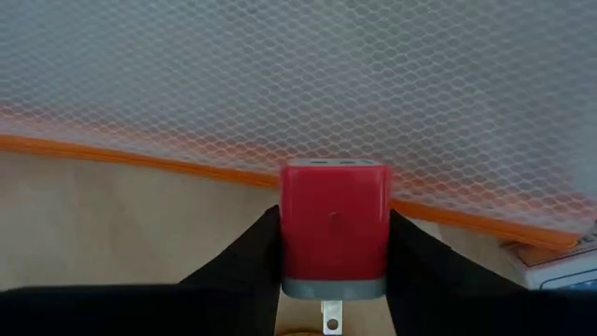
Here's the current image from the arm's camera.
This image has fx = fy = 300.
I'd like the distance from the camera to the surface at (162, 81). In centimetres, please. 13.4
Which is closer: the surface at (55, 264), the surface at (124, 103)? surface at (124, 103)
Find the distance between the surface at (234, 253) and the camera. In centimetres, please. 7.0
Compare the depth of the surface at (351, 170) and the surface at (8, 134). Which is farther? surface at (8, 134)
Distance of the surface at (309, 43) from the lens (centimetres)? 12.1
